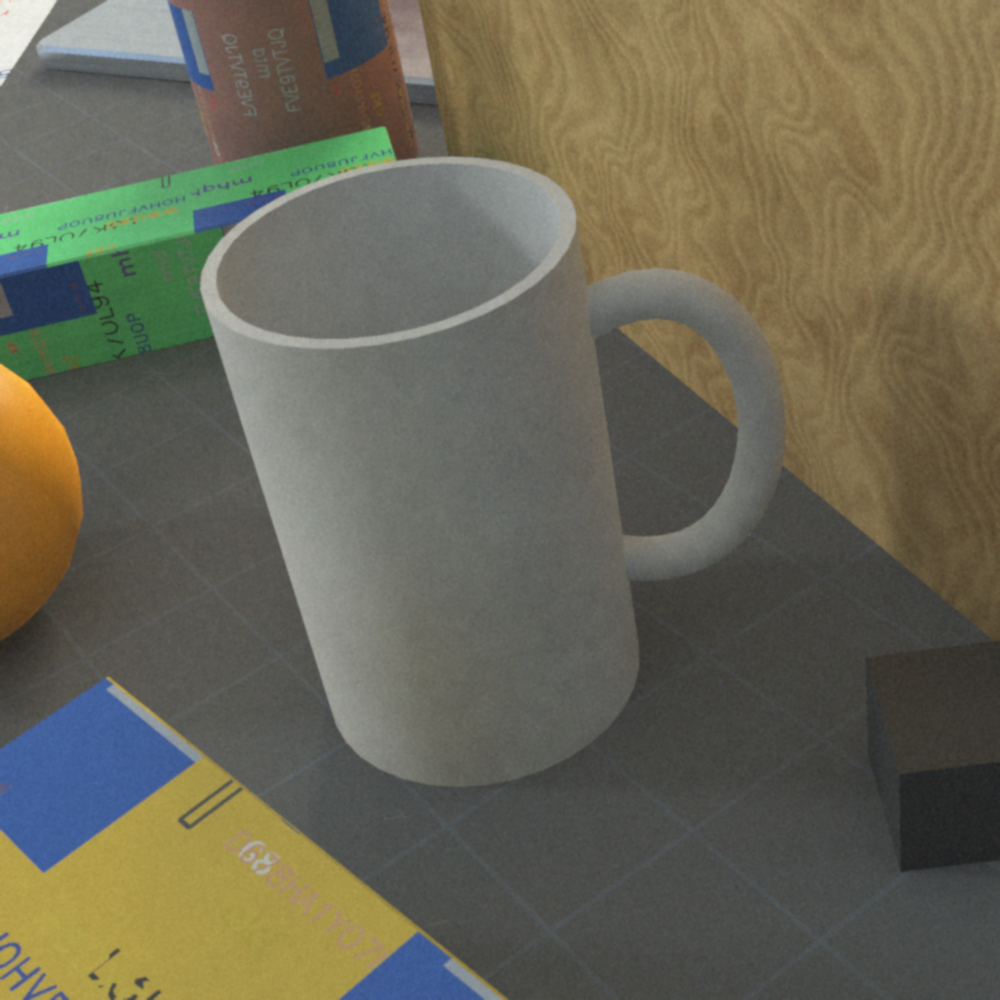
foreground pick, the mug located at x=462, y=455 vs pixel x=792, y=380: mug located at x=462, y=455
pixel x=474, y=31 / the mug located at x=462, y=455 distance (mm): 242
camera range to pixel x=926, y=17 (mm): 289
